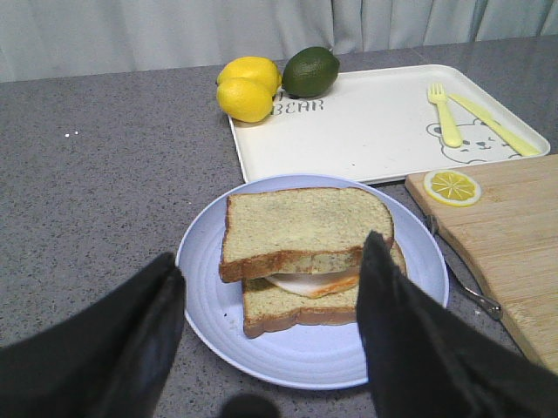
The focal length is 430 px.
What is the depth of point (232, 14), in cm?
68.6
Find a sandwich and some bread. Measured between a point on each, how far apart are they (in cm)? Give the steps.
Sandwich: at (293, 241), depth ≈ 32.8 cm
Bread: at (310, 230), depth ≈ 34.0 cm
Gap across the image ≈ 1.6 cm
Depth gap = 34.0 − 32.8 = 1.2 cm
Total distance = √(gap across the image² + depth gap²) = √(1.6² + 1.2²) = 2.0 cm
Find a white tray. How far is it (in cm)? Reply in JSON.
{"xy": [369, 132], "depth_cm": 56.2}
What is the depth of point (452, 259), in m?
0.393
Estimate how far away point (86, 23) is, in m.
0.642
